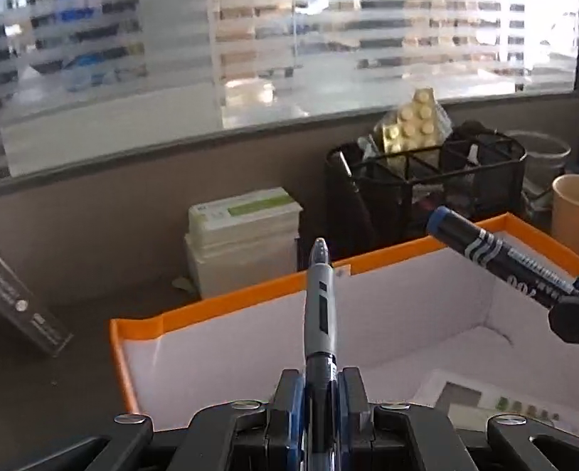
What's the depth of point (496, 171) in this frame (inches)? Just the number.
18.7

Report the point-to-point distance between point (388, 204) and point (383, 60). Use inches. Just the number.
6.1

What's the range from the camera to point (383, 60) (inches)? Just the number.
19.8

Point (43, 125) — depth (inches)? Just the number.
16.1

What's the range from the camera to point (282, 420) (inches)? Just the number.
4.1

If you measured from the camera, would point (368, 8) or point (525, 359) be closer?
point (525, 359)

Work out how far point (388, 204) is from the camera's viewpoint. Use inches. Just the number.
18.0

